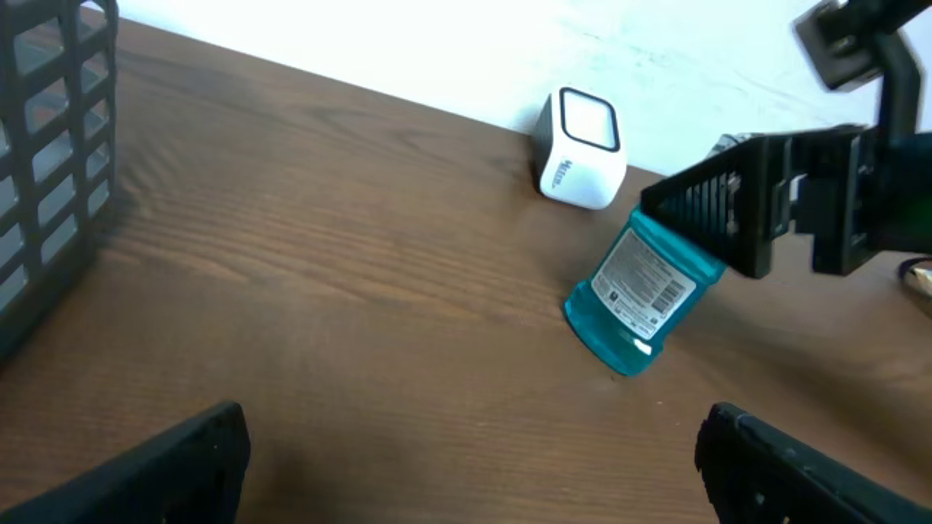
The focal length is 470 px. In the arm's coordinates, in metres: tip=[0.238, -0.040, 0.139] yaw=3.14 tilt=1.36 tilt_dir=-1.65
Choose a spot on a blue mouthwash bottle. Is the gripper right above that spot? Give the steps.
Blue mouthwash bottle: pixel (626, 306)
Going straight down, the gripper lands: below the picture
Error right in the picture ≈ 0.152 m
Error up in the picture ≈ 0.185 m
Picture right, in the arm's axes = (cos(yaw), sin(yaw)) = (cos(3.14), sin(3.14)) = (-1.000, 0.002)
Picture up, in the arm's axes = (-sin(yaw), cos(yaw)) = (-0.002, -1.000)
Move = error right × picture right + error up × picture up = 0.152 × (-1.000, 0.002) + 0.185 × (-0.002, -1.000) = (-0.152, -0.185) m
Target = tip + move = (0.238, -0.040) + (-0.152, -0.185) = (0.086, -0.225) m
Distance to move = √((-0.152)² + (-0.185)²) = 0.239 m
Lined up (within 0.02 m)? 0.239 ≥ 0.02, so no
